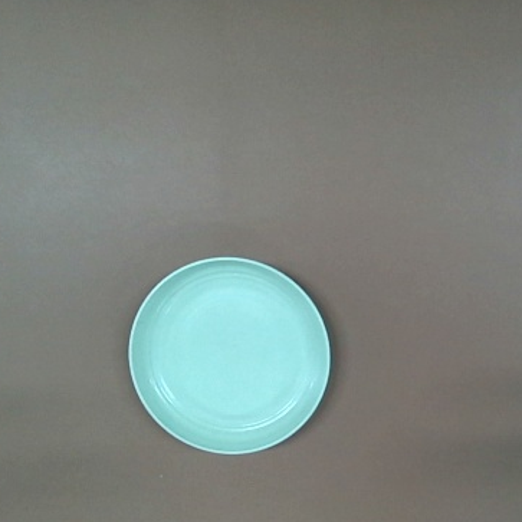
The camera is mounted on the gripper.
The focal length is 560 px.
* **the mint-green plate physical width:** 198 mm.
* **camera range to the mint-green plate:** 569 mm.
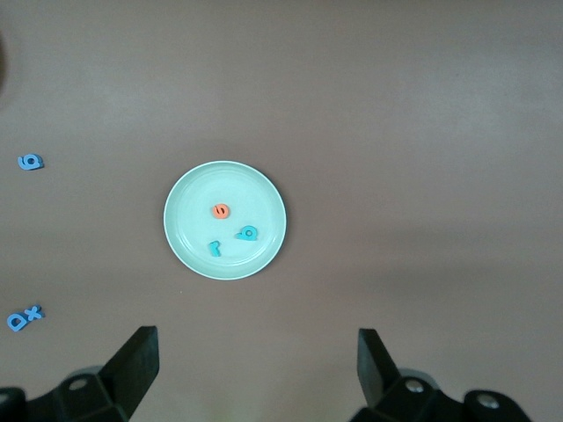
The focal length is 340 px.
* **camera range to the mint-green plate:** 562 mm.
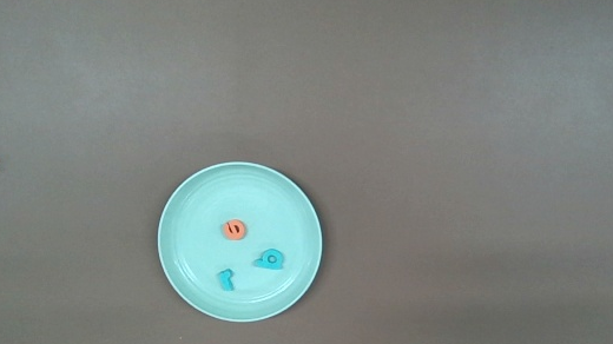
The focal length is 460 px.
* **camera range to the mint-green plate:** 562 mm.
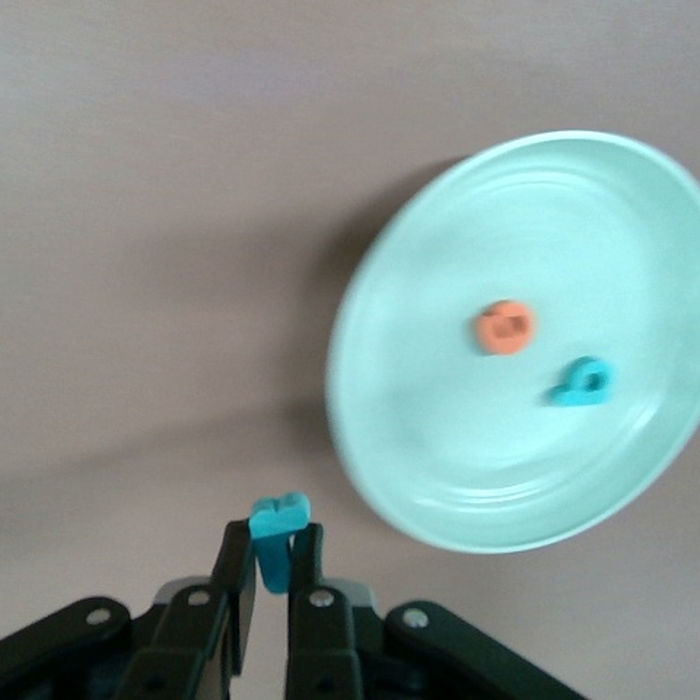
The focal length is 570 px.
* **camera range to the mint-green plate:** 258 mm.
